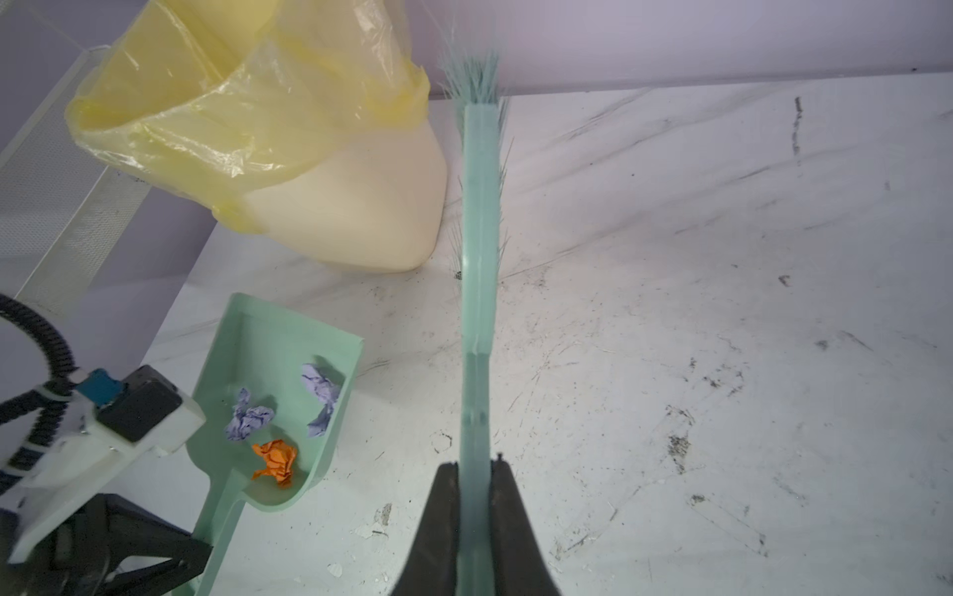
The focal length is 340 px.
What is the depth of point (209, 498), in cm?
25.1
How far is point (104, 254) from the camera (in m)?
0.437
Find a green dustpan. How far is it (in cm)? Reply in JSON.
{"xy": [266, 338], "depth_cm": 29.4}
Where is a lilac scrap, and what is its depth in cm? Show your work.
Pixel: (249, 418)
Edge pixels: (228, 439), (254, 406)
Size in pixels = sqrt((254 - 228)^2 + (439 - 406)^2) = 42 px
Actual size ≈ 3.5 cm
Distance = focal length * actual size / size in pixels = 340 * 3.5 / 42 = 28.3 cm
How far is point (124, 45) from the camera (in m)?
0.289
